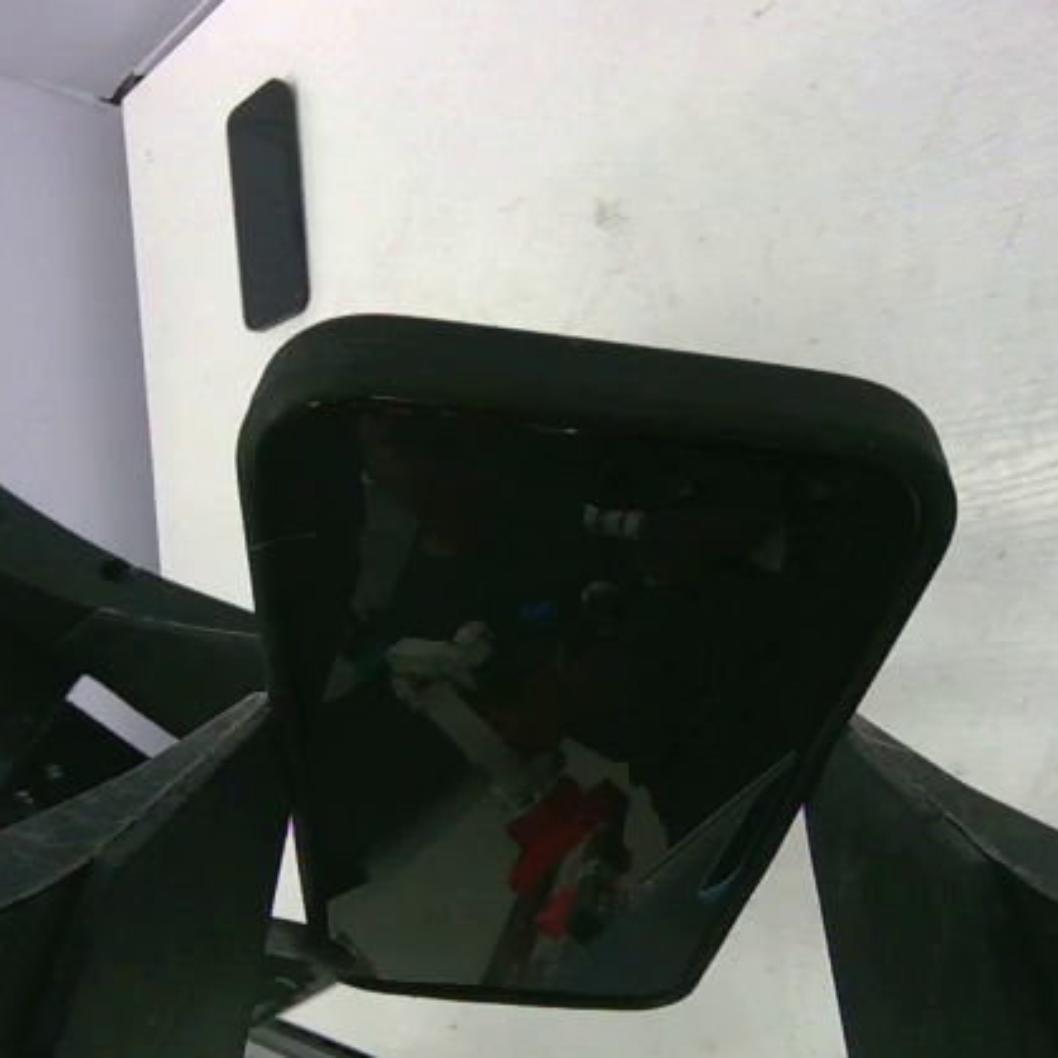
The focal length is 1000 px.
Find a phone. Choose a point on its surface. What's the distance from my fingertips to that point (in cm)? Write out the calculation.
Where the fingertips would meet: pixel (553, 723), depth ≈ 14.9 cm
Phone: pixel (261, 132), depth ≈ 64.2 cm
Forward = object depth − fingertip depth = 64.2 − 14.9 = 49.3 cm
Right of the fingertips ≈ -20.0 cm
Down from the fingertips ≈ -32.1 cm
Total distance = √(forward² + right² + down²) = √(49.3² + (-20.0)² + (-32.1)²) = 62.1 cm
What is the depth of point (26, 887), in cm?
7.8
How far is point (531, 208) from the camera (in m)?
0.48
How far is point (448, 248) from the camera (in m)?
0.52
